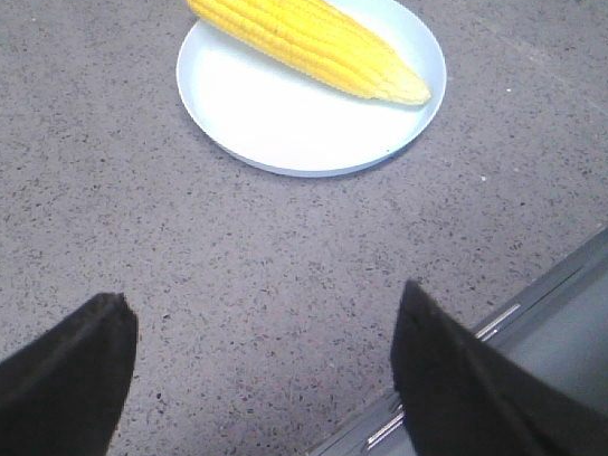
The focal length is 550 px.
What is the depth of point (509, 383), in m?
0.081
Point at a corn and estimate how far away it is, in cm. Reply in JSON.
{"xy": [253, 3], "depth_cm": 35.8}
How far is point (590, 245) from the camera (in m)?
0.315
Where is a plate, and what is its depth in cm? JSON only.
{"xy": [277, 119], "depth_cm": 36.9}
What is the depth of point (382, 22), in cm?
41.0
